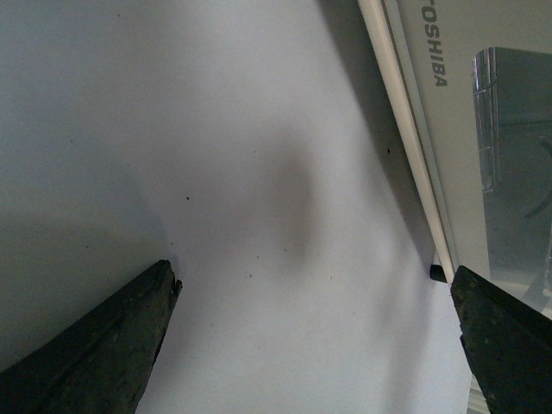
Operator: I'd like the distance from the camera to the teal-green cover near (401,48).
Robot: I can't find the teal-green cover in this picture.
